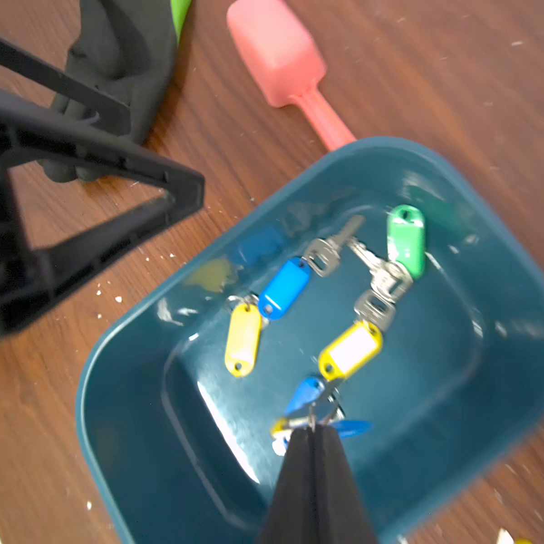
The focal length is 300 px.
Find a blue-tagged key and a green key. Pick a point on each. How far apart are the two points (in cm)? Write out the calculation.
Blue-tagged key: pixel (279, 295), depth ~ 22.3 cm
Green key: pixel (406, 223), depth ~ 21.2 cm
Offset across the image ~ 10.1 cm
Depth offset = 22.3 - 21.2 = 1.1 cm
Distance = sqrt(offset across the image**2 + depth offset**2) = sqrt(10.1**2 + 1.1**2) = 10.2 cm
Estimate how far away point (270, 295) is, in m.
0.22
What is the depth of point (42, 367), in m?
0.24
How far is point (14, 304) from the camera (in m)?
0.09
